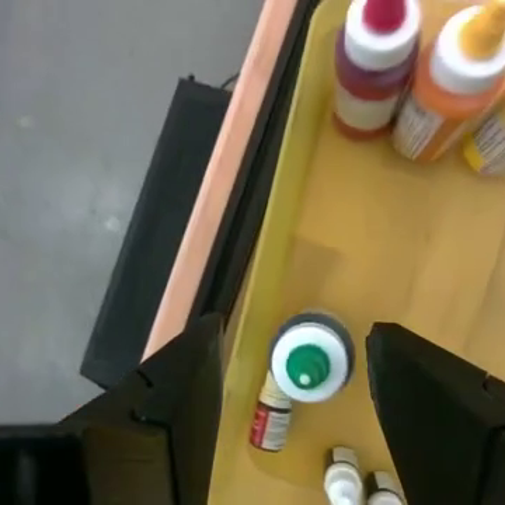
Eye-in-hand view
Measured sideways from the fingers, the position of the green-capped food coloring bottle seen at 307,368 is 0.7 cm right.
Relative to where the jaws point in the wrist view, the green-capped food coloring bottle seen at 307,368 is 3.4 cm down.
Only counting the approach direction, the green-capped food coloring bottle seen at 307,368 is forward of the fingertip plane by 3.8 cm.
